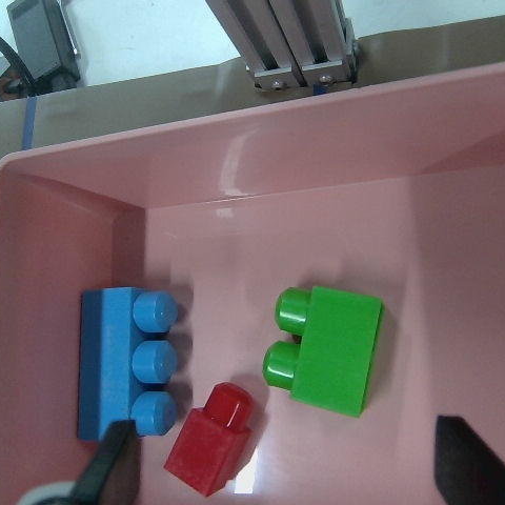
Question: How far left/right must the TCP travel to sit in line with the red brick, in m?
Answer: 0.031 meters to the left.

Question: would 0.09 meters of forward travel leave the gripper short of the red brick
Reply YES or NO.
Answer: YES.

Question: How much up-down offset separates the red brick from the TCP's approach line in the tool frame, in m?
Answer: 0.063 meters down.

